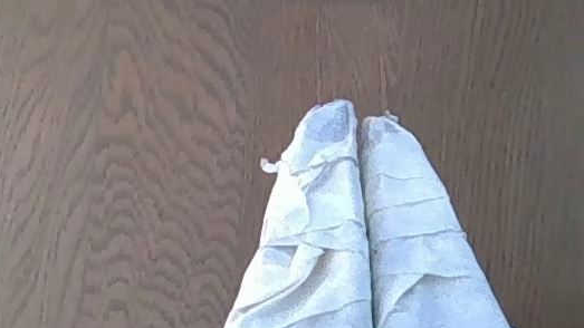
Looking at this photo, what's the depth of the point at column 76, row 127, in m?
0.668 meters
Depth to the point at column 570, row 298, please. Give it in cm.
64.8 centimeters
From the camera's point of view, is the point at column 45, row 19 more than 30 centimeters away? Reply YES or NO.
YES
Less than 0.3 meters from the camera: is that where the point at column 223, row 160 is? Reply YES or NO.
NO
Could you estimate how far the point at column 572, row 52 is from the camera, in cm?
67.8 centimeters
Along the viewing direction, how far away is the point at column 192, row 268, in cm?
65.1 centimeters
